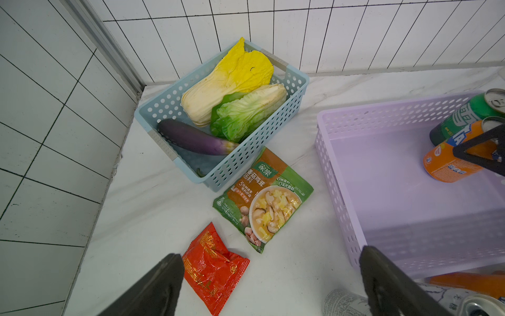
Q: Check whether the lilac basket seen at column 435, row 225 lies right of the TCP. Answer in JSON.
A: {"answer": true}
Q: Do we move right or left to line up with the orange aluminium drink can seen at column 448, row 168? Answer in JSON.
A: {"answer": "right"}
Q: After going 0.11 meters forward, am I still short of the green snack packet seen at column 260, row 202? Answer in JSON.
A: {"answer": true}
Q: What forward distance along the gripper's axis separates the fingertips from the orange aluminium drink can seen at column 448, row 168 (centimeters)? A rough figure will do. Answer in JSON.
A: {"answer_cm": 20}
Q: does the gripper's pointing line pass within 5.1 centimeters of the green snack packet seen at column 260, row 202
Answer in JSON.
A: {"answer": false}
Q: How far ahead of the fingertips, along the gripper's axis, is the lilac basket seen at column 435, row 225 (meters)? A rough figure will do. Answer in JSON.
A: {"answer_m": 0.16}
